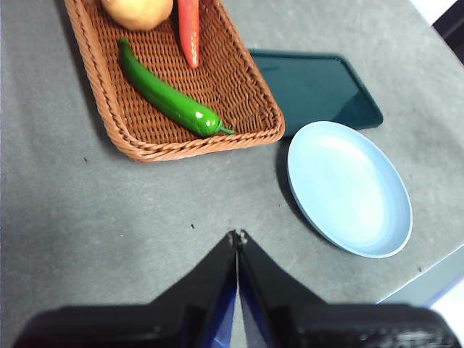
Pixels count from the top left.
Q: With scissors working up from the picture's bottom, which of the red carrot or the pepper @ (168, 94) do they reach first?
A: the pepper
Q: To keep clear of the red carrot, should the operator jog the gripper to the right or left, as seen in the camera image?
A: right
